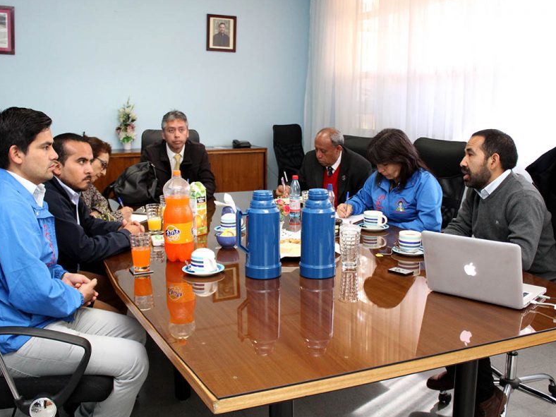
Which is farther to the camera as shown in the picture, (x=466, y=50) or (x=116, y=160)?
(x=116, y=160)

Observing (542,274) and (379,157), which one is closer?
(542,274)

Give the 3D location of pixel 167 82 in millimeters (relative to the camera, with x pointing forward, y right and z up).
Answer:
(5927, -1140, 1304)

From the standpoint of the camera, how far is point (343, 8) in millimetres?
5743

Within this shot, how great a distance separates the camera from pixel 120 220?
3.08m

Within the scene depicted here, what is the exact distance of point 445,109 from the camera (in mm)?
4484

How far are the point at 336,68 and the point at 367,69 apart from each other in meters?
0.56

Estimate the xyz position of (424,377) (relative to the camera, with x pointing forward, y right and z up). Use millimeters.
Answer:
(2755, 703, -810)

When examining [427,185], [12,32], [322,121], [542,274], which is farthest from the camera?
[322,121]

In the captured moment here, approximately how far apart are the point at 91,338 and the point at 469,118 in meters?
3.33

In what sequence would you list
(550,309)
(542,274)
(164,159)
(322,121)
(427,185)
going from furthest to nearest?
(322,121)
(164,159)
(427,185)
(542,274)
(550,309)

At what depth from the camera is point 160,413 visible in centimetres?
247

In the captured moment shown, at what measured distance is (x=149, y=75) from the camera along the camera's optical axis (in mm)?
5837

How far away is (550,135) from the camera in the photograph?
12.0ft

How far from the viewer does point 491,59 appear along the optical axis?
4.02 metres

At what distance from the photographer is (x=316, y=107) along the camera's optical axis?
6.35 m

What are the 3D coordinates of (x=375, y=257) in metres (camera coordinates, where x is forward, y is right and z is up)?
(2.20, 0.37, -0.19)

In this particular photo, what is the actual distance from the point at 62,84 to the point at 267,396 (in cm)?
504

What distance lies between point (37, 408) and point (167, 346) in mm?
559

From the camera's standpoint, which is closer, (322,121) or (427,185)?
(427,185)

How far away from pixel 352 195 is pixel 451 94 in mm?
1239

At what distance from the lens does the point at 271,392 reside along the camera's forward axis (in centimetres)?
119

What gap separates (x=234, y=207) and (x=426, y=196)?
95 centimetres
